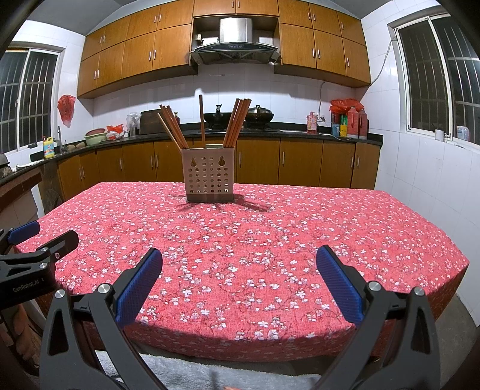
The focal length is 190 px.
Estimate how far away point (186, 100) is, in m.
1.867
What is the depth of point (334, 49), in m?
1.317
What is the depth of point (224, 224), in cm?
37.3
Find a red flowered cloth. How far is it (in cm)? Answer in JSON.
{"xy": [240, 289], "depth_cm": 22.0}
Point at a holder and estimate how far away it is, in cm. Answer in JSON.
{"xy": [209, 167], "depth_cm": 44.3}
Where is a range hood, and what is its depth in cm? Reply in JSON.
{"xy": [235, 46], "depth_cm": 130.7}
